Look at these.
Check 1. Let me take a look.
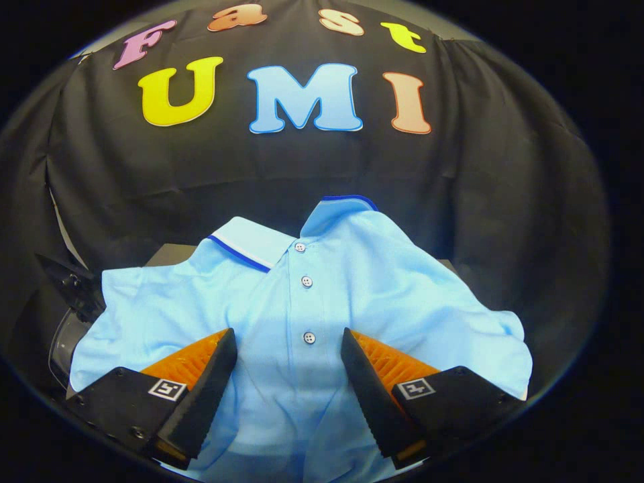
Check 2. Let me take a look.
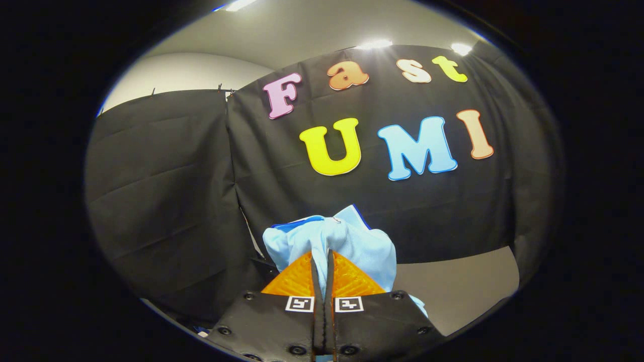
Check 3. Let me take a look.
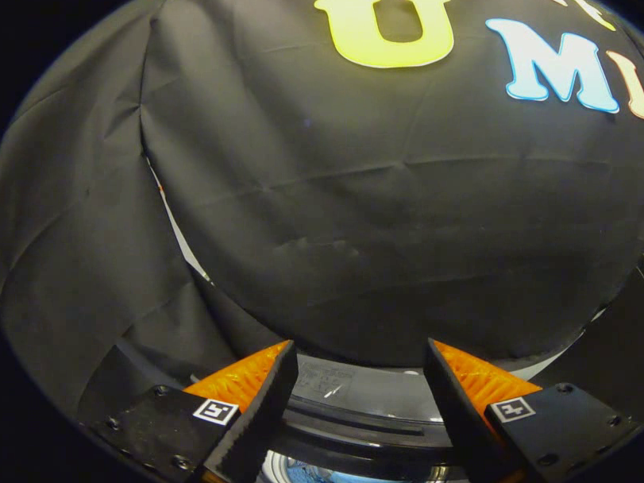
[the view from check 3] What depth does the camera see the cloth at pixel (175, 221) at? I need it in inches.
About 24.3 inches from the camera.
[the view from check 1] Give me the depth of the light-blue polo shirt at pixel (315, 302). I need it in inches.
6.5 inches from the camera.
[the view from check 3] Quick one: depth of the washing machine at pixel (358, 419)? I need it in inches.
9.5 inches from the camera.
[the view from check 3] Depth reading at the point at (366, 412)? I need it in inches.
It's about 9.8 inches away.
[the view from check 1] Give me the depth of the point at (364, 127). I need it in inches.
Estimated at 23.9 inches.
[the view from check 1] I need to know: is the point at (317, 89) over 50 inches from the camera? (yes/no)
no
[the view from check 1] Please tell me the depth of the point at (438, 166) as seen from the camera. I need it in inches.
That's 26.6 inches.
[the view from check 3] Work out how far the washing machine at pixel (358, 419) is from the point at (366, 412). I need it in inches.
Around 0.6 inches.
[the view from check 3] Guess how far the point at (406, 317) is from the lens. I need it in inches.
Its depth is about 30.1 inches.
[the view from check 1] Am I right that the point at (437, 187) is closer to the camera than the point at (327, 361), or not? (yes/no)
no
